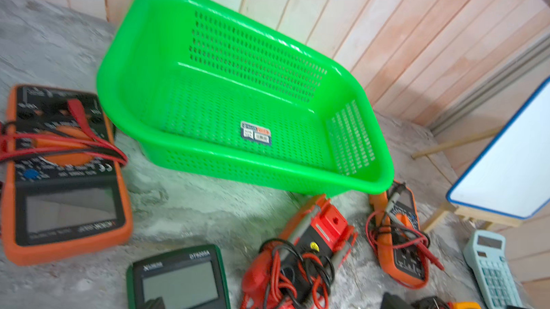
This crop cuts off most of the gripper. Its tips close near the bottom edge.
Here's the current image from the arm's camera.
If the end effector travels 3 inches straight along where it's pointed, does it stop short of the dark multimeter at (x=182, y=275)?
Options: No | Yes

Yes

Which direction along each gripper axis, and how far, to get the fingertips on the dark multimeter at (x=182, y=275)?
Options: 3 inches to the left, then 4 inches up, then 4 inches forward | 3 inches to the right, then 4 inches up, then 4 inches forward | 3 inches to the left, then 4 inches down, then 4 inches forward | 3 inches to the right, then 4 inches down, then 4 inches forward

3 inches to the left, then 4 inches down, then 4 inches forward

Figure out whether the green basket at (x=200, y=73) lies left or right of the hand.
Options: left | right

left

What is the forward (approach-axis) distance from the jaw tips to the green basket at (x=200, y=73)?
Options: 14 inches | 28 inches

14 inches

